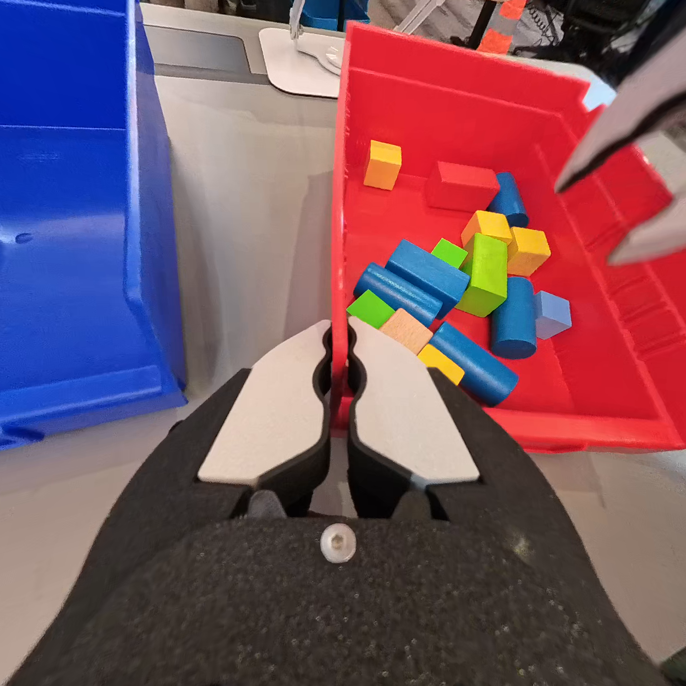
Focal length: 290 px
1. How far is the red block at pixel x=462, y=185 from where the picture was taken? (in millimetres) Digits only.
272
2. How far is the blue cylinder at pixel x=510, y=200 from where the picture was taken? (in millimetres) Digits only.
271
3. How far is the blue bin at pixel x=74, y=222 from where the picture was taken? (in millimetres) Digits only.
213
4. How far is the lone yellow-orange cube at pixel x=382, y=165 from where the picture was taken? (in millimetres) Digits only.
268
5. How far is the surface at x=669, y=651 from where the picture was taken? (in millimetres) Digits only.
163
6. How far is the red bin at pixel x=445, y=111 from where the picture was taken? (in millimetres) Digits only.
264
